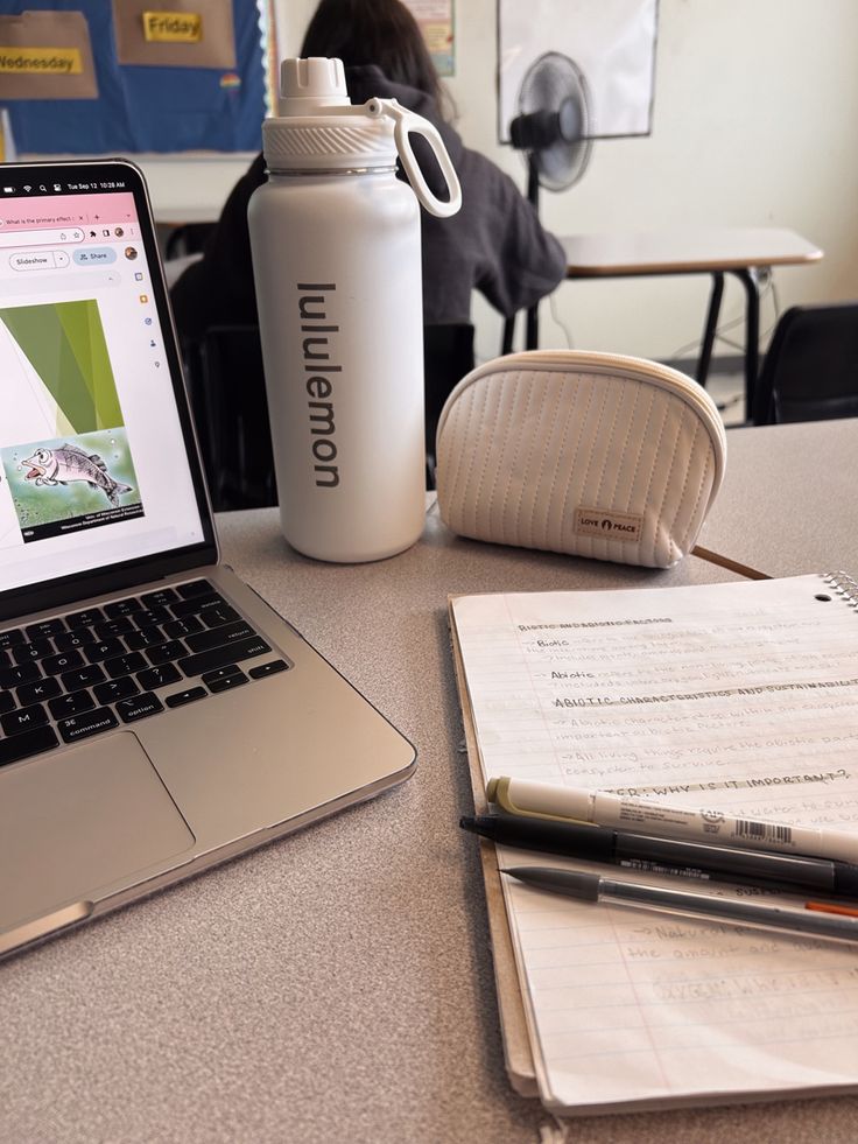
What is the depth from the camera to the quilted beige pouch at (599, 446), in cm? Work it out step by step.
Edge pixels: (435, 452), (727, 452)
Real span parallel to the image plane ≈ 18.4 cm
Span in pixels = 727 - 435 = 292 px
Focal length ≈ 860 px
Depth = focal length · real span / span in pixels = 860 · 18.4 / 292 = 54.2 cm
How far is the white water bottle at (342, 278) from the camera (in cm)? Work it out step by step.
Edge pixels: (342, 66), (288, 544)
Real span parallel to the image plane ≈ 28.5 cm
Span in pixels = √((342 - 288)² + (544 - 66)²) = 481 px
Depth = focal length · real span / span in pixels = 860 · 28.5 / 481 = 51.0 cm
